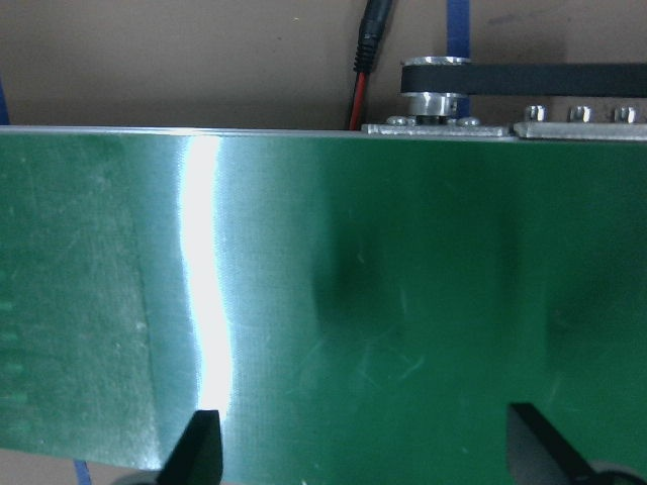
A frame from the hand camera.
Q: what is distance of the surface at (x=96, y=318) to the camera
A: Depth: 0.198 meters.
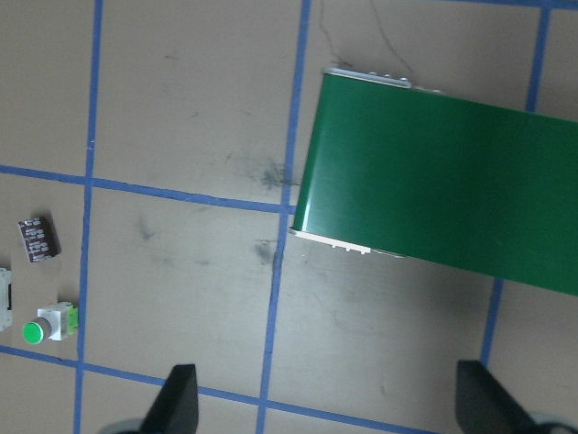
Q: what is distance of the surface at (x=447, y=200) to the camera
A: Depth: 0.393 meters.
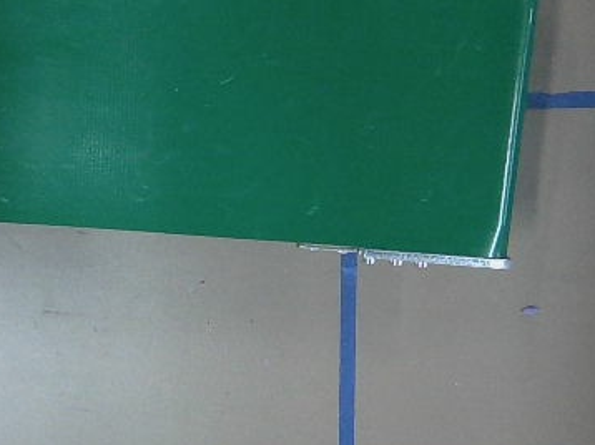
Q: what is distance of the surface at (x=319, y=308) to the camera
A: Depth: 0.493 meters.
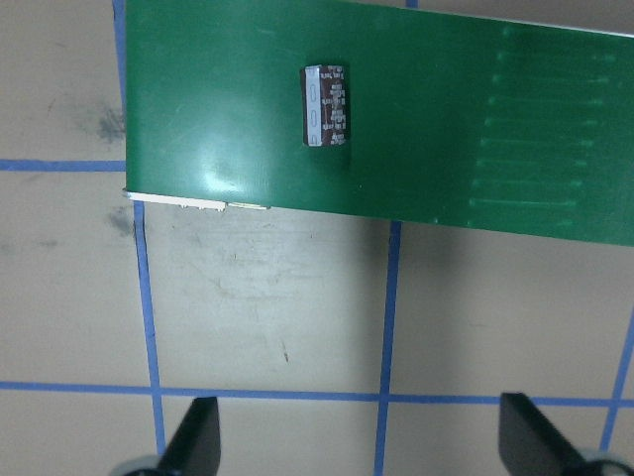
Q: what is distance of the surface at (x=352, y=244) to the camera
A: Depth: 0.437 meters.
